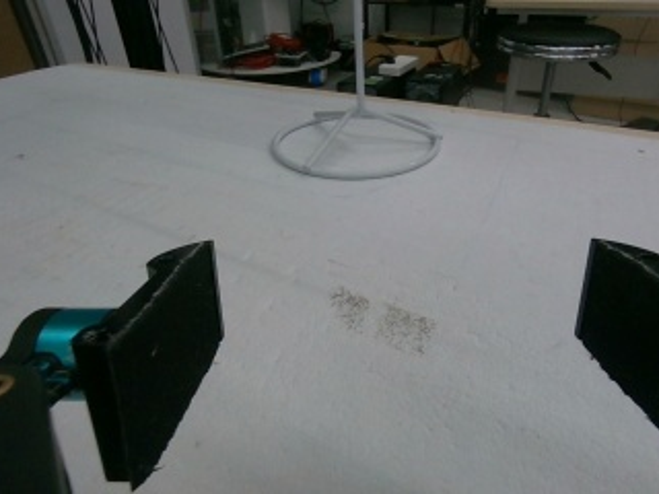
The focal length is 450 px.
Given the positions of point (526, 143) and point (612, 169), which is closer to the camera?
point (612, 169)

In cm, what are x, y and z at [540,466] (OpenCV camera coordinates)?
(6.7, 7.0, 13.8)

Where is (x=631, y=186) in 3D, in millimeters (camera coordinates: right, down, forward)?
(202, -41, 288)

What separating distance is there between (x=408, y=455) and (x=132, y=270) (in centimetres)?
17.0

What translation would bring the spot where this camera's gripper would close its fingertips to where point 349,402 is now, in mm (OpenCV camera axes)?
(-7, 50, 52)

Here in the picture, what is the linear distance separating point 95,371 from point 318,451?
0.103 metres

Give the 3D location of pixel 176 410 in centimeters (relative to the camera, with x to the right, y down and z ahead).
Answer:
(-2.7, 2.9, 8.1)

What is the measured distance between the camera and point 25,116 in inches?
19.04

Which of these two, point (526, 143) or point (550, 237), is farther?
point (526, 143)

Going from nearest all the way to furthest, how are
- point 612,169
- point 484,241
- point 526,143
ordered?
point 484,241 → point 612,169 → point 526,143

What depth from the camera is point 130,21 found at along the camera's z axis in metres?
1.436

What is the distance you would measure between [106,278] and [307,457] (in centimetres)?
14.9

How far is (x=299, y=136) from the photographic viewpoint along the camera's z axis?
15.36 inches

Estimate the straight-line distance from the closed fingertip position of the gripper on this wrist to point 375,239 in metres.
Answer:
0.141

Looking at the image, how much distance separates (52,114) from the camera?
48.9 centimetres

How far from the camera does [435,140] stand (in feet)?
1.180

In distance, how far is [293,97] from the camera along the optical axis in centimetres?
50.0

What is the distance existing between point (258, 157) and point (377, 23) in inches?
109.98

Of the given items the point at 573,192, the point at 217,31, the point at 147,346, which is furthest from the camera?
the point at 217,31

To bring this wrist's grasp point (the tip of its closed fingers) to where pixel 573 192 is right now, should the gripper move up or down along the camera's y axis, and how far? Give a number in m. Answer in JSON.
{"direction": "up", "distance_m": 0.042}

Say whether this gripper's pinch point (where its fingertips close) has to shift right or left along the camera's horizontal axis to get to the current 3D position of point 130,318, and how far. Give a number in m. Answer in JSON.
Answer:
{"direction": "left", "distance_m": 0.045}

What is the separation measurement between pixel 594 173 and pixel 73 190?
1.214ft

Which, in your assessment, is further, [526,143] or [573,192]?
[526,143]

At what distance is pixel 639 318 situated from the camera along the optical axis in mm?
80

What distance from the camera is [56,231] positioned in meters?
0.278

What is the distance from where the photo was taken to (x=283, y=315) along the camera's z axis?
0.669ft

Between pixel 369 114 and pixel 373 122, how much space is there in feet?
0.040
